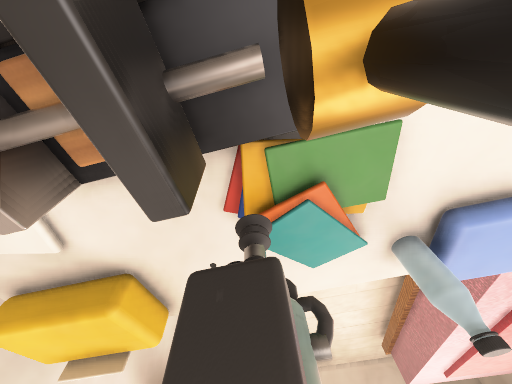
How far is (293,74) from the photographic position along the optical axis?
0.155 feet

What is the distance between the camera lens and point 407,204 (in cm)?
24.8

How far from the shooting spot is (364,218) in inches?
10.15

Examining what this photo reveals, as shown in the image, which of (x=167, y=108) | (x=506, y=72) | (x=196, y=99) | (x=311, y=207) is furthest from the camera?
(x=311, y=207)

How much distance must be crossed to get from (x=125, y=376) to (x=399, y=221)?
70.23 inches

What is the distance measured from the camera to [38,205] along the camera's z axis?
143 millimetres

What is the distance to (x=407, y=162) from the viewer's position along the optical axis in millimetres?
213

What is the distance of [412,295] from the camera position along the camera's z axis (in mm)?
1628

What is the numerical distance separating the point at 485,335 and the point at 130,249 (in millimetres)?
400

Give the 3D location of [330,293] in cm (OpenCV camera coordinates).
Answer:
(70.9, 96.6, 189.3)

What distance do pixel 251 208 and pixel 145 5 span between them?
17.4 cm

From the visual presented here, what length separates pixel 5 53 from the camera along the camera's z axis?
0.407 feet

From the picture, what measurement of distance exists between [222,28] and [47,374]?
1.486 metres

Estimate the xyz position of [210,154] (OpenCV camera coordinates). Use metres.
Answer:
(-0.045, -0.037, 0.196)

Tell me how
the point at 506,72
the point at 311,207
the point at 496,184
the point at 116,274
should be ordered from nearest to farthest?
the point at 506,72 → the point at 311,207 → the point at 496,184 → the point at 116,274

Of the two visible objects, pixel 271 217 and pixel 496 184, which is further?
pixel 496 184

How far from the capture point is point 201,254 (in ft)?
0.922

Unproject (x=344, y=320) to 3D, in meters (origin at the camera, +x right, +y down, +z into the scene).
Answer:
(1.002, 1.455, 2.251)

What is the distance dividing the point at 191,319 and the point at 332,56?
6.7cm

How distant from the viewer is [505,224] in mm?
234

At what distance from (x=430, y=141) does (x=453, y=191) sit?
8.9cm

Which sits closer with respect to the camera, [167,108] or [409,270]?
[167,108]

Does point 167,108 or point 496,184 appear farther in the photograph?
point 496,184
